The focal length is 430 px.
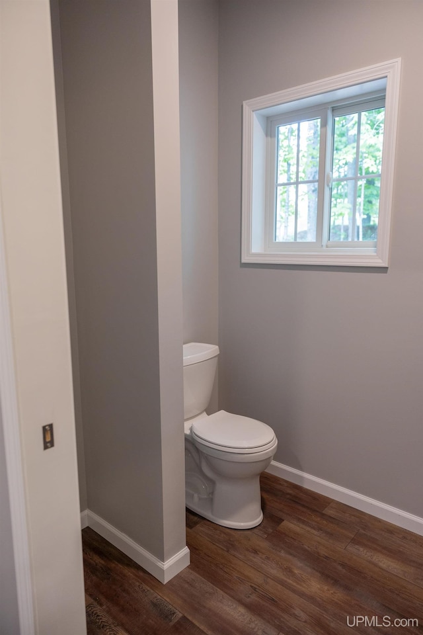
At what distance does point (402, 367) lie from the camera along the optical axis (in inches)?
82.4

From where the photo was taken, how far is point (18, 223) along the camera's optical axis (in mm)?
920

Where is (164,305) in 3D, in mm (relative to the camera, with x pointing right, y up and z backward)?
(-184, 48, -1700)

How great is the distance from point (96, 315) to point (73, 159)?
27.8 inches

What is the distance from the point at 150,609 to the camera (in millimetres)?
1685

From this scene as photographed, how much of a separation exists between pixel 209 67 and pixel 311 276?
1387 millimetres

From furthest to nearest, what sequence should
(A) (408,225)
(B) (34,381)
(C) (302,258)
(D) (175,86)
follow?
1. (C) (302,258)
2. (A) (408,225)
3. (D) (175,86)
4. (B) (34,381)

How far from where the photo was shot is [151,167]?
1597mm

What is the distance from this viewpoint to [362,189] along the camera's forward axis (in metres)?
2.32

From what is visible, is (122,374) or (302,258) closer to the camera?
(122,374)

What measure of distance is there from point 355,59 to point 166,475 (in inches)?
82.3

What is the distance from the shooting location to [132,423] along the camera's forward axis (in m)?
1.88

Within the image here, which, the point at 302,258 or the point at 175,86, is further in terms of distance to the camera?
the point at 302,258

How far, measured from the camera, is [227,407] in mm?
2891

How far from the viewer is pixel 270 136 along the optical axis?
8.61ft

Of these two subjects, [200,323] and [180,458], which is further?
[200,323]

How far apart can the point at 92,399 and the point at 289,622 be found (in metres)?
1.23

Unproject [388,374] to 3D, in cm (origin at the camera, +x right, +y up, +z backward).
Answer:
(88, -28, -214)

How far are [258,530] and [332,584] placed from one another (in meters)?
0.45

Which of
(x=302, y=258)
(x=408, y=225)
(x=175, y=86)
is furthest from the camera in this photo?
(x=302, y=258)

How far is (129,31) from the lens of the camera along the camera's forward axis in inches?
62.8

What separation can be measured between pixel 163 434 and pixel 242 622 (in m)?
0.75

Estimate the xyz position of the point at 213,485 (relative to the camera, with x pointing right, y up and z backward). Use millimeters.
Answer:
(9, -884, -2268)
